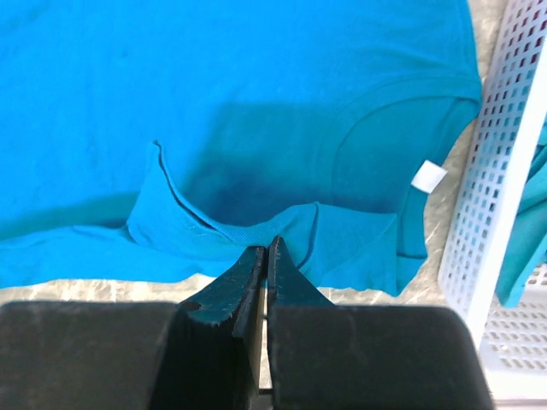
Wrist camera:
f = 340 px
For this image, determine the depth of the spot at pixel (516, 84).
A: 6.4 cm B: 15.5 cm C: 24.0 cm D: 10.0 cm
C
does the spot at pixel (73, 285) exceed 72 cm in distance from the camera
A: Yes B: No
B
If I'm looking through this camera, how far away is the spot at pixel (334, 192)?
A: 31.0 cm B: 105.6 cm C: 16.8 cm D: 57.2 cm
A
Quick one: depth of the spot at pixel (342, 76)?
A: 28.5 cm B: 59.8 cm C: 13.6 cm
A
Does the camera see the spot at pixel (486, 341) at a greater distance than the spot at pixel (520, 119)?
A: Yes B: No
A
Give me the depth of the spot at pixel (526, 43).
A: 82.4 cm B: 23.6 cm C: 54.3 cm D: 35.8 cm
B
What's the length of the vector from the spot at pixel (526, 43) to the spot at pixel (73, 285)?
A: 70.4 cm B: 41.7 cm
B
